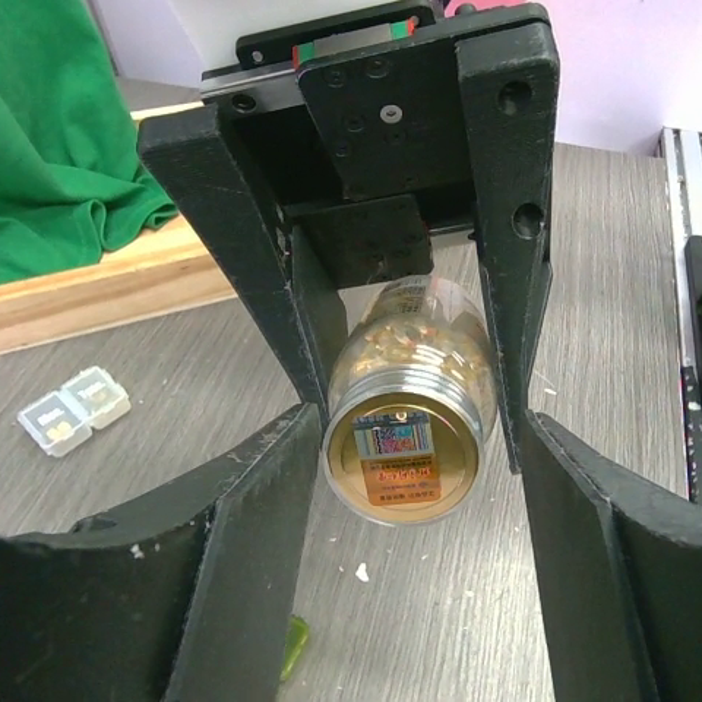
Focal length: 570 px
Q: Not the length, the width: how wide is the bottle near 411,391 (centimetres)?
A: roughly 4.7 centimetres
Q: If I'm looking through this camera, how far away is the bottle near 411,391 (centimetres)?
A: roughly 13.4 centimetres
